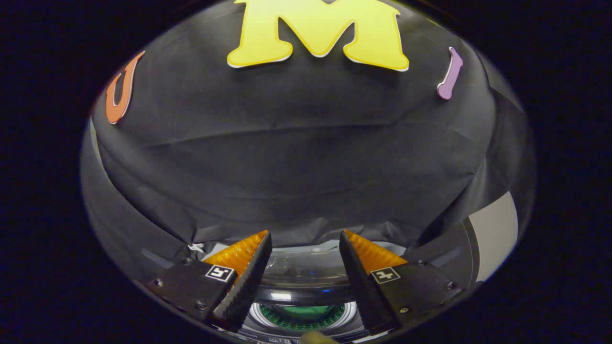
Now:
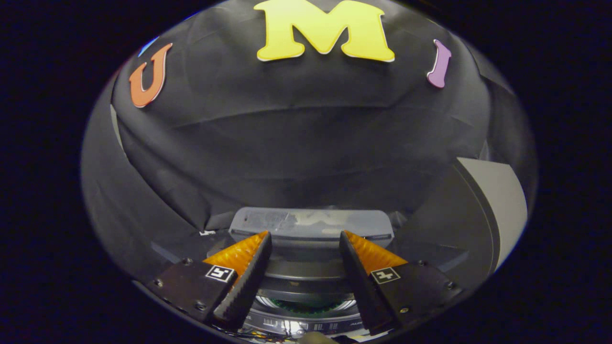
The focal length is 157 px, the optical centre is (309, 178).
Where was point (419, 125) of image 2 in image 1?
[419, 141]
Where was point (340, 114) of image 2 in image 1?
[333, 133]
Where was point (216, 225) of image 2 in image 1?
[204, 238]
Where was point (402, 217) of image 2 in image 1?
[394, 227]
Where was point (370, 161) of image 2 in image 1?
[363, 179]
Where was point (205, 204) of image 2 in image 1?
[191, 219]
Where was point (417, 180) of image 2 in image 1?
[409, 193]
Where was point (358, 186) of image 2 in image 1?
[348, 202]
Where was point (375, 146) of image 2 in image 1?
[369, 165]
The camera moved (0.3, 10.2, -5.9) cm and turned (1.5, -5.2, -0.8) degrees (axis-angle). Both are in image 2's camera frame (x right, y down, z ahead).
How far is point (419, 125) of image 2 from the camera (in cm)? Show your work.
Match in image 1: (419, 141)
Lens distortion: too large to triangulate
Depth by eye ~ 46.8 cm
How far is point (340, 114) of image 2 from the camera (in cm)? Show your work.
Match in image 1: (333, 133)
Lens distortion: too large to triangulate
Depth by eye ~ 42.9 cm
